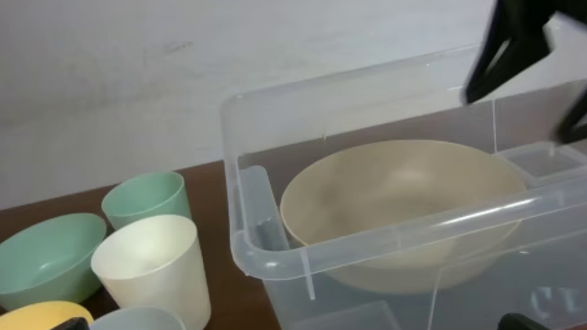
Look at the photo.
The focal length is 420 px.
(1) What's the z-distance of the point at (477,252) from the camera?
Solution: 19.8 centimetres.
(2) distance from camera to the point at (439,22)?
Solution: 60.9 centimetres.
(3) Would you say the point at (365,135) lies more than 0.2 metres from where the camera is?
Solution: Yes.
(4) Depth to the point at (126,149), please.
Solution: 60.6 centimetres.
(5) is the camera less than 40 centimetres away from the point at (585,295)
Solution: Yes.
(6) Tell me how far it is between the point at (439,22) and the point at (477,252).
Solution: 49.6 centimetres.
